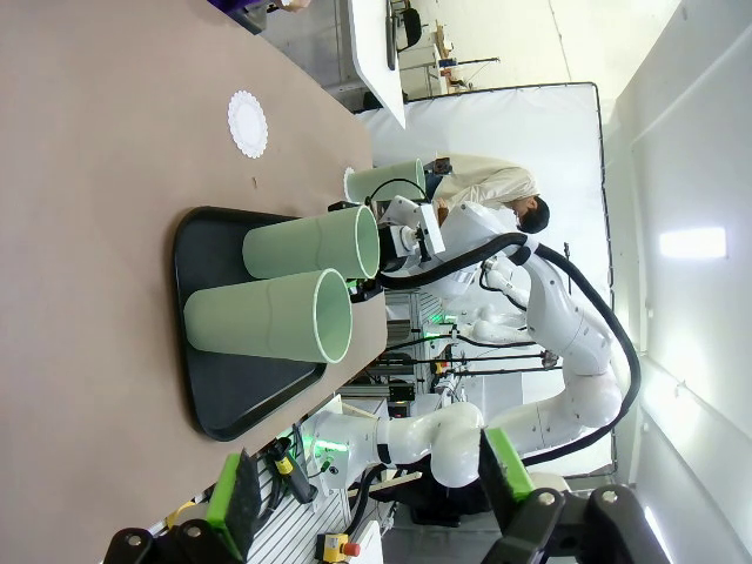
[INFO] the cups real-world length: 17.0 cm
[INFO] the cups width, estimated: 7.3 cm
